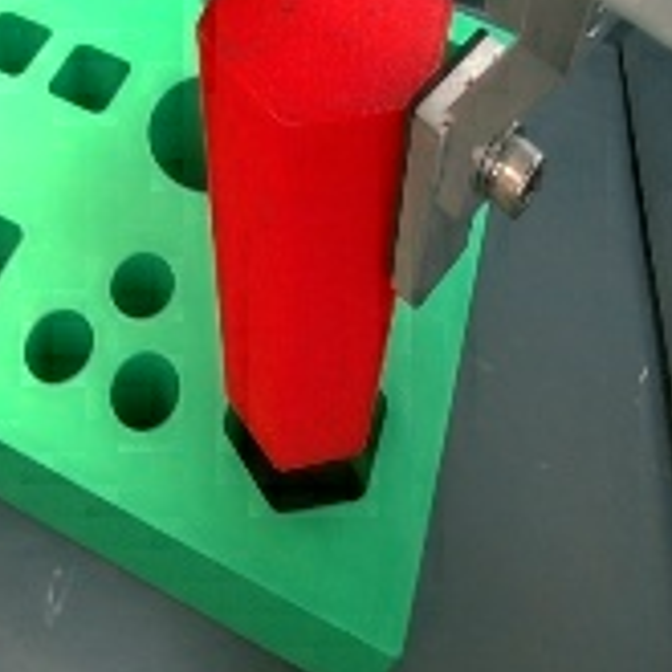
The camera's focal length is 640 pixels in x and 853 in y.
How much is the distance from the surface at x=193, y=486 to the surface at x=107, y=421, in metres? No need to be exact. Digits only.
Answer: 0.03
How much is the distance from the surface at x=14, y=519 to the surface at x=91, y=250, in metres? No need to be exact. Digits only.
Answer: 0.08
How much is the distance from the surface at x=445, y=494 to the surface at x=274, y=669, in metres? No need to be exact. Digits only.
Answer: 0.08
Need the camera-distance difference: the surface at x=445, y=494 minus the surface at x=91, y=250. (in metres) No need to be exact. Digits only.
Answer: 0.04
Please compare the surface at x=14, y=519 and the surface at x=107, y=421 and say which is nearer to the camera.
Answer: surface at x=107, y=421
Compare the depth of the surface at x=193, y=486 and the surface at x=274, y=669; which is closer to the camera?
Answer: surface at x=193, y=486
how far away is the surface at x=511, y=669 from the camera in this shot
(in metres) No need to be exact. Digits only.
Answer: 0.23
